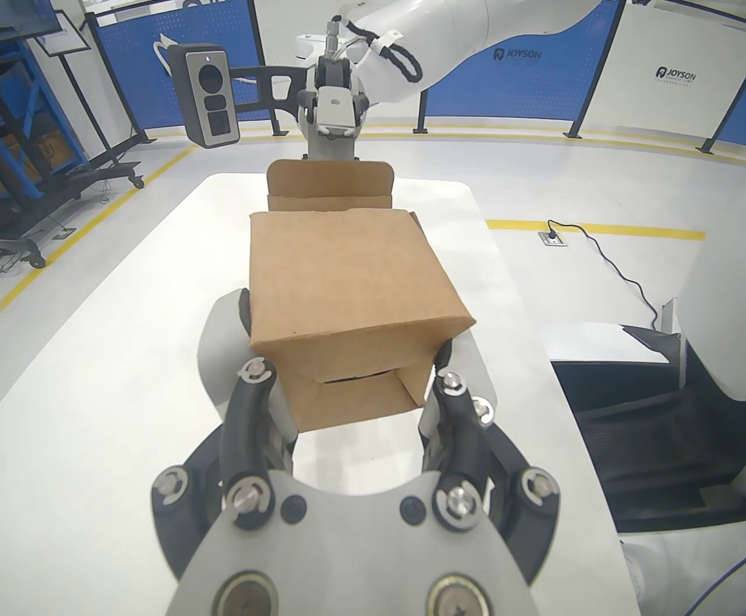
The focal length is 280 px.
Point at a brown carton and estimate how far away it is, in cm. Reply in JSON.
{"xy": [356, 304], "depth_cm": 10.7}
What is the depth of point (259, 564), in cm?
5.0
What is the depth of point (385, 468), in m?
0.230
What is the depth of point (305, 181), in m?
0.167
